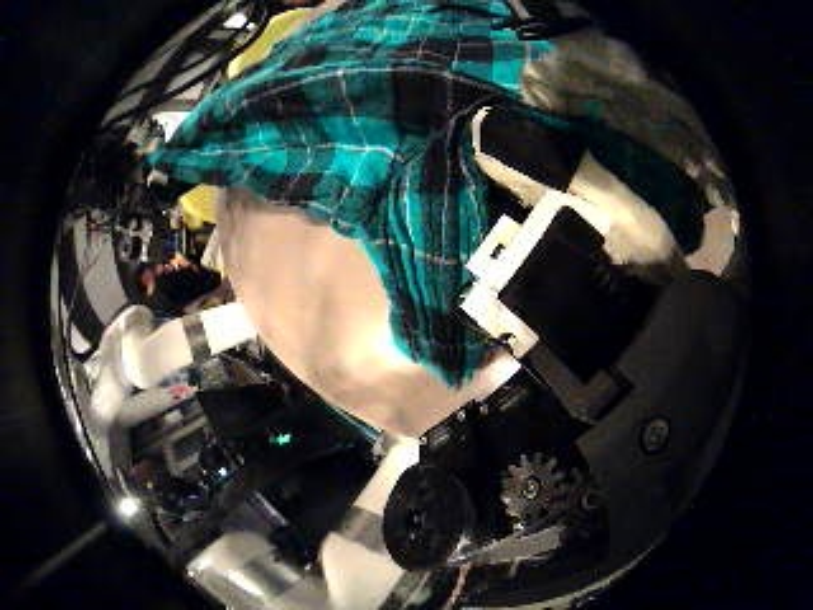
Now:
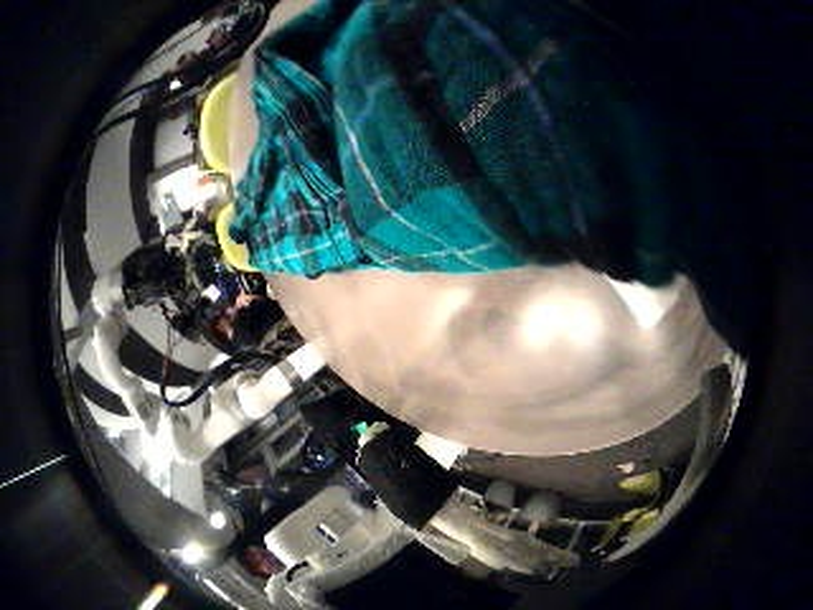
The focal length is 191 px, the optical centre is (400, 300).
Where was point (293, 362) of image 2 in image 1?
[206, 322]
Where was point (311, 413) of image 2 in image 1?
[211, 405]
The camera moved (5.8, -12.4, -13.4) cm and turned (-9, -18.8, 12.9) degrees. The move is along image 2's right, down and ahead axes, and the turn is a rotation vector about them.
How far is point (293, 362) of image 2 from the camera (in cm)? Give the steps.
Same point in image 1: (206, 322)
Lens distortion: too large to triangulate
Estimated depth: about 52.2 cm
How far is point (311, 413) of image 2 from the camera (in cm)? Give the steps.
Same point in image 1: (211, 405)
Lens distortion: too large to triangulate
Estimated depth: about 51.6 cm
